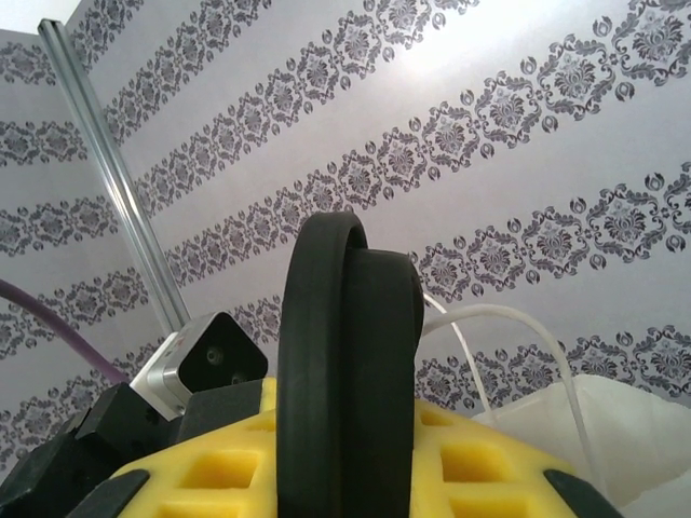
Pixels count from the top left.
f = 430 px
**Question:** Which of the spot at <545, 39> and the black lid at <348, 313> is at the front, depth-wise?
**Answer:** black lid at <348, 313>

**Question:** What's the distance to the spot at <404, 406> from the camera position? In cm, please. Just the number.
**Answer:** 6.6

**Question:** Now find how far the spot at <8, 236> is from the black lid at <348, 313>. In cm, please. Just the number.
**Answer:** 74.0

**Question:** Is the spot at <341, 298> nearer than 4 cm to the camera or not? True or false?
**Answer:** false

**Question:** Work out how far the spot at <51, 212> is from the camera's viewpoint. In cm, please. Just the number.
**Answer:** 66.8

